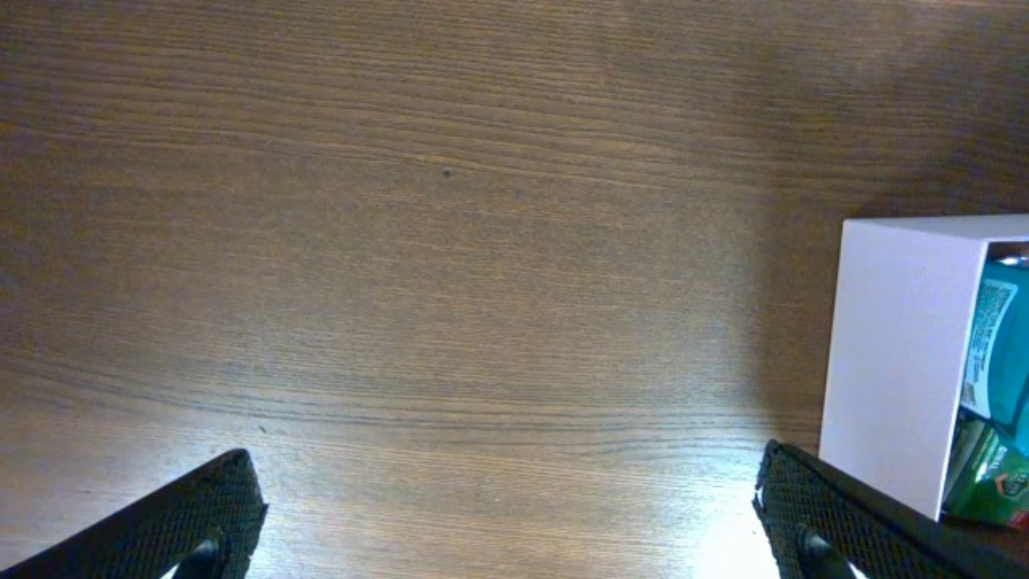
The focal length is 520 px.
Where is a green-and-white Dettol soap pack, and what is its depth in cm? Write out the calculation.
Position in the image: (994, 391)
Endpoints: (995, 264), (995, 427)
Size in the image = 427 - 264 = 163 px
True size ≈ 6.8 cm
Distance = focal length × true size / size in the image = 520 × 6.8 / 163 = 21.7 cm
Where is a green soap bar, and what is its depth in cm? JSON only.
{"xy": [988, 468], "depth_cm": 29.5}
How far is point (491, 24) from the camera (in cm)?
27.8
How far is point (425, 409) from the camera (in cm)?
32.6
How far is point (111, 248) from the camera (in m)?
0.309
